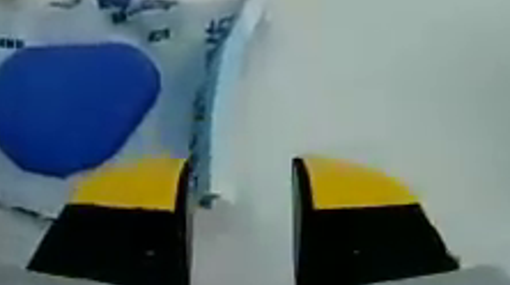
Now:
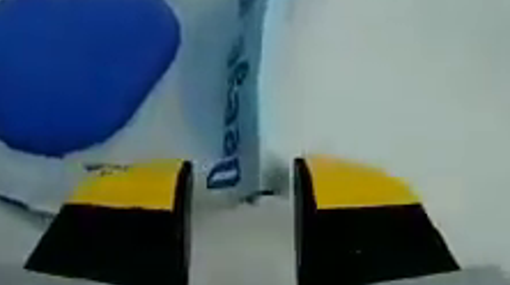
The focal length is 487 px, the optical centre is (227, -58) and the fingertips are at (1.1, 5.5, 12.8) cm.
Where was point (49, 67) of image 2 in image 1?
[56, 108]
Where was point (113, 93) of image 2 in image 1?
[106, 128]
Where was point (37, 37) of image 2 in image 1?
[45, 83]
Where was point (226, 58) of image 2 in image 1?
[193, 103]
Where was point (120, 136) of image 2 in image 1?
[111, 162]
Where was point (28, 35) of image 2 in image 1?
[38, 81]
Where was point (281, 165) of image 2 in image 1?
[229, 201]
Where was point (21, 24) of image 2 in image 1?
[32, 72]
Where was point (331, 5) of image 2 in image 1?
[280, 63]
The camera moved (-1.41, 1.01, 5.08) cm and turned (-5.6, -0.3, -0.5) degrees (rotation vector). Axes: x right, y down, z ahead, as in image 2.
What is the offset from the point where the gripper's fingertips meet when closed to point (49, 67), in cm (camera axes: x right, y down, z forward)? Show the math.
Same point in image 1: (56, 108)
Lens distortion: too large to triangulate
Depth by eye ≈ 18.1 cm
Right of the camera ≈ -7.1 cm
Down from the camera ≈ 5.0 cm
Offset = (right, down, depth) - fingertips = (-7.1, 5.0, 18.1) - (1.1, 5.5, 12.8) = (-8.2, -0.5, 5.3) cm
Between the fingers? no
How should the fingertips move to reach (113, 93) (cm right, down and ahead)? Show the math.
Same point in image 1: (106, 128)
Lens distortion: too large to triangulate
Depth by eye ≈ 16.6 cm
Right of the camera ≈ -4.1 cm
Down from the camera ≈ 5.4 cm
Offset = (right, down, depth) - fingertips = (-4.1, 5.4, 16.6) - (1.1, 5.5, 12.8) = (-5.2, -0.1, 3.8) cm
Between the fingers? no
